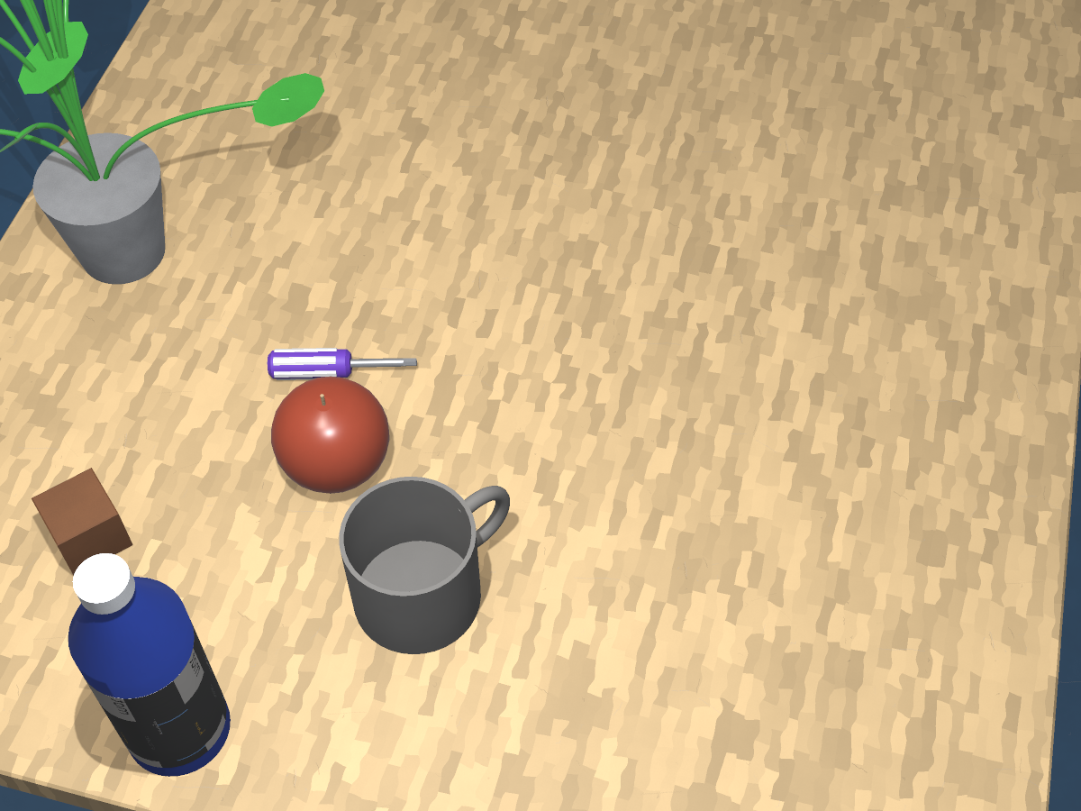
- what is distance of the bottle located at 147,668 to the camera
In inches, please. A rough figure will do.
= 33
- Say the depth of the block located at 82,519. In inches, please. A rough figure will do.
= 39
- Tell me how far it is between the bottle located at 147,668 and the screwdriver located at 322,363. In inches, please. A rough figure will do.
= 13
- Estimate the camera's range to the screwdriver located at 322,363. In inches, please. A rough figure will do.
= 43
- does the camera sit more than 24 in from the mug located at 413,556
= Yes.
